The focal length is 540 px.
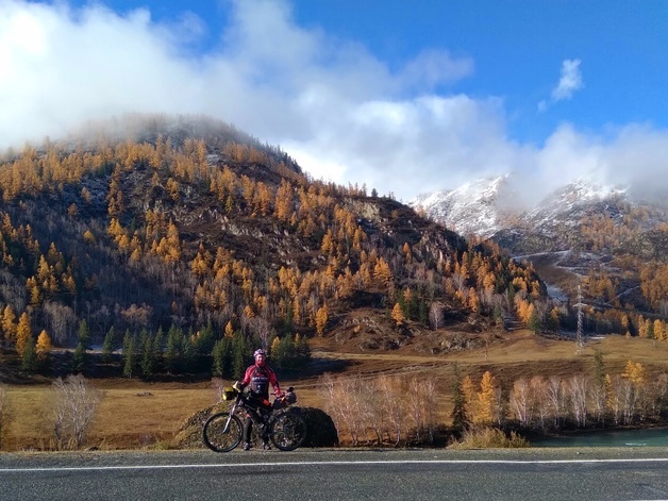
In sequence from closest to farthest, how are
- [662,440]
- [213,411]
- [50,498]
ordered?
1. [50,498]
2. [213,411]
3. [662,440]

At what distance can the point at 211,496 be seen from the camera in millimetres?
9946

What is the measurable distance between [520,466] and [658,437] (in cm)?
8181

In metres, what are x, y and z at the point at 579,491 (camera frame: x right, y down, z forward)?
(4.95, 4.90, 10.79)

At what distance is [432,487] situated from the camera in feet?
35.6

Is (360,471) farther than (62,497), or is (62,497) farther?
(360,471)

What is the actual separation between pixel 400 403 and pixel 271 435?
62.7 m

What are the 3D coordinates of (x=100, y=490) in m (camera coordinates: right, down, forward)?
(-4.38, 4.53, 10.20)

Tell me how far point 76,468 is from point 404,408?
226 feet

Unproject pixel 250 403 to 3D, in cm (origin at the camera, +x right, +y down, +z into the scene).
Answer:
(-254, 470, 1648)

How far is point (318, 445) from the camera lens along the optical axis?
18528 mm

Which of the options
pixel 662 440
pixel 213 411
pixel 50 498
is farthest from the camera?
pixel 662 440

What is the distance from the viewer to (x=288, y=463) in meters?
12.9

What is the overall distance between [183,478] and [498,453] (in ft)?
29.6

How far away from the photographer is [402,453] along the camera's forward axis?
15.0 metres

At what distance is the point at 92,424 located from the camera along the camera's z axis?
245 ft

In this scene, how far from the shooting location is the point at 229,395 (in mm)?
16049

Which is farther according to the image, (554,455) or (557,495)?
(554,455)

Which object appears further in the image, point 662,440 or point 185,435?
point 662,440

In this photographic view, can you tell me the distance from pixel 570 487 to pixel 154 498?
8.28 metres

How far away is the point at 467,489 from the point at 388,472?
2007mm

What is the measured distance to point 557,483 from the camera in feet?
37.6

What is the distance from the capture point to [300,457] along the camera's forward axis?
1367 cm
